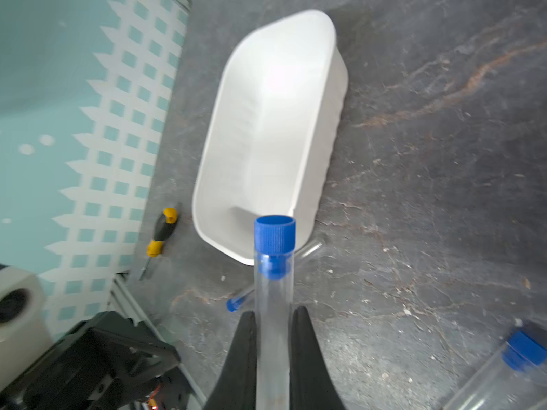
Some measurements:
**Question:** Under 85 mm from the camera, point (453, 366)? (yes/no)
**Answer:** no

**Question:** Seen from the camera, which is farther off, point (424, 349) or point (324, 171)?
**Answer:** point (324, 171)

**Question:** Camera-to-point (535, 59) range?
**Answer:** 169 mm

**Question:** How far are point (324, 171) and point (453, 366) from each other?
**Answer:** 181 mm

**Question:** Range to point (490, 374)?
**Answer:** 163 mm

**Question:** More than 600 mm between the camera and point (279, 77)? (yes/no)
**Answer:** no

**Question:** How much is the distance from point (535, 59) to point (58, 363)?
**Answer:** 409 mm

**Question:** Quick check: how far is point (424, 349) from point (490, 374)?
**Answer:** 38 mm

